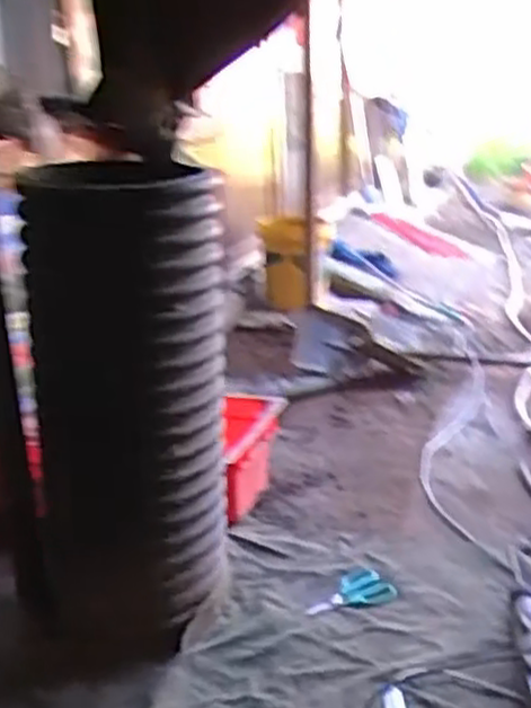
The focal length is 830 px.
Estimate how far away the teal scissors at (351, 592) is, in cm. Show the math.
Edges: (306, 611), (396, 596)
True span parallel to the image plane ≈ 18.3 cm
Span in the image = √((396 - 306)² + (611 - 596)²) = 91 px
Distance = focal length × true span / span in the image = 830 × 18.3 / 91 = 166.9 cm
